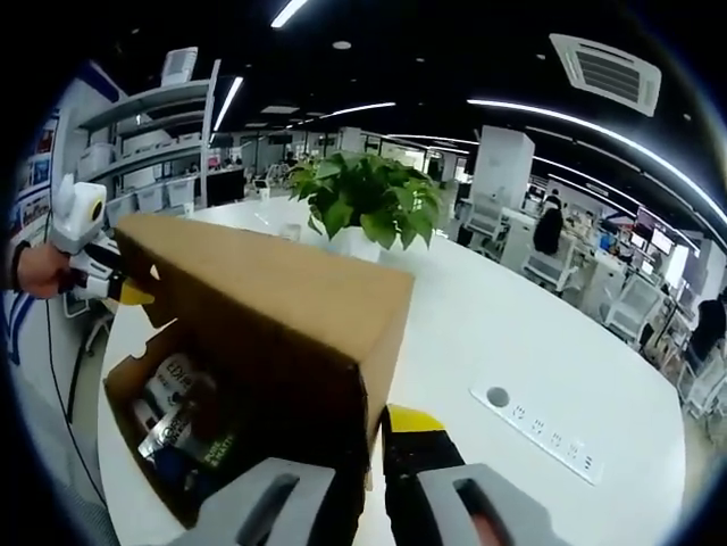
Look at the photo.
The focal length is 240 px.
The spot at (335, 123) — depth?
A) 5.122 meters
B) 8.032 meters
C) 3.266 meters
A
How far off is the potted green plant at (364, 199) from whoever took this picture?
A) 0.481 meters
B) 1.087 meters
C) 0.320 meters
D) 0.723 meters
A
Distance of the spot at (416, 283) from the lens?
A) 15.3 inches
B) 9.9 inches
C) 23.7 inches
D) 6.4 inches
C
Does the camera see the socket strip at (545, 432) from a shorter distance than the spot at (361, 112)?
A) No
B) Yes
B
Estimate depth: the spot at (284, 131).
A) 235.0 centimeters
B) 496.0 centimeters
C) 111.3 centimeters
B
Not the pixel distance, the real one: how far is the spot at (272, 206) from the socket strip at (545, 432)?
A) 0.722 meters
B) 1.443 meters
B
